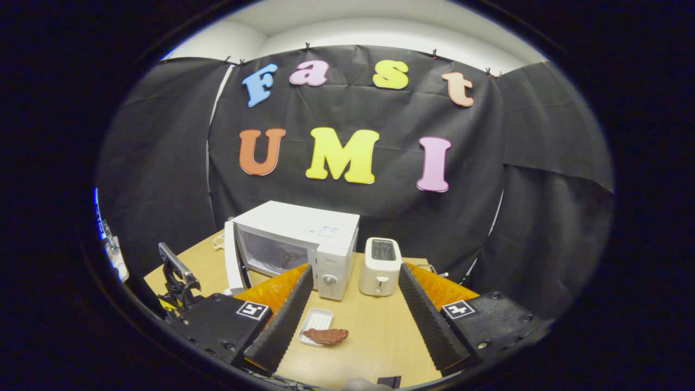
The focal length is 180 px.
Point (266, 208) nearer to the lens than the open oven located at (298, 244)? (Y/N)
N.

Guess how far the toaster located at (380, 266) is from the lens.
It's 0.499 meters away.

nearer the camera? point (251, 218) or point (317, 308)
Point (317, 308), I think.

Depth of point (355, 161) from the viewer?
Maybe 0.893 meters.

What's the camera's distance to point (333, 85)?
About 0.787 meters from the camera.

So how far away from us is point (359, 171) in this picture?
Maybe 0.900 meters.

